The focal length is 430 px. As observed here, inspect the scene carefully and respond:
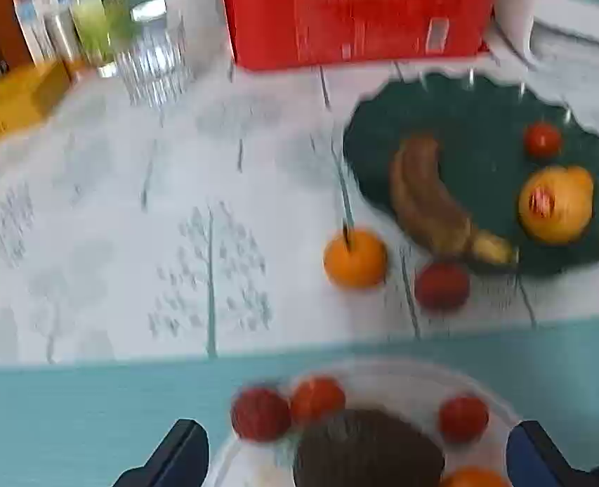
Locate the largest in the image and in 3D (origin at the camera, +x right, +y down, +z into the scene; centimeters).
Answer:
[555,205], at (16.5, -3.0, 24.7)

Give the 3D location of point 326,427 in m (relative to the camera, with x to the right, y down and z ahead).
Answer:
(0.011, 0.080, 0.176)

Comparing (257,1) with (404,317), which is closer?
(404,317)

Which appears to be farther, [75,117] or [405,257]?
[75,117]

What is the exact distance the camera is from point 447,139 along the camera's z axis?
354 millimetres

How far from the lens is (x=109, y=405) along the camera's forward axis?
0.798 ft

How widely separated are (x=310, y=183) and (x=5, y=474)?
317mm

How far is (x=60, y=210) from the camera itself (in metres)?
0.360

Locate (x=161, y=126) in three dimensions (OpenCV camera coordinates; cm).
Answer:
(-14.1, -12.2, 41.7)

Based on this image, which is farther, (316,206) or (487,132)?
(487,132)

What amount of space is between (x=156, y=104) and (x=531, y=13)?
42.5cm

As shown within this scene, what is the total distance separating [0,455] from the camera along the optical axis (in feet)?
0.734

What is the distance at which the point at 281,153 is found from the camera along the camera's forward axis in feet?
1.205

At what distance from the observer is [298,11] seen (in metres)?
0.386

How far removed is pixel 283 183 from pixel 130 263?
0.134m

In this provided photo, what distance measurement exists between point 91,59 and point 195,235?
37.4cm

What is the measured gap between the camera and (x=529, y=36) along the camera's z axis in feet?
1.373

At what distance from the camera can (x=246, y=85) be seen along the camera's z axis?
1.468ft
